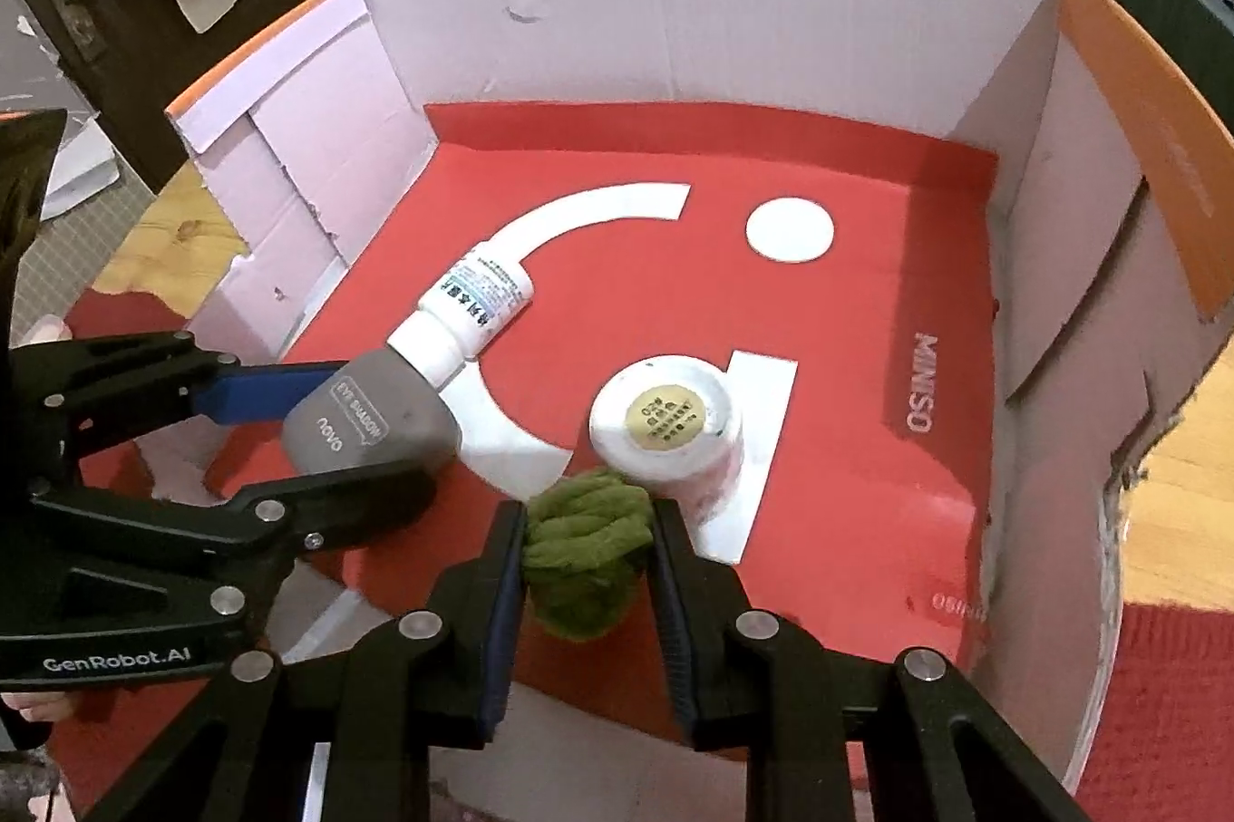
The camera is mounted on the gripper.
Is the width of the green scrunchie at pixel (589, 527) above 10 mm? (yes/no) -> Yes.
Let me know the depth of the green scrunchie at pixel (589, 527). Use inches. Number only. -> 4.2
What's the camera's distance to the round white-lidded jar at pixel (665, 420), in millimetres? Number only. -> 130
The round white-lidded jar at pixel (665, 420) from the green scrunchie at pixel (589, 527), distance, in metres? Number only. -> 0.035
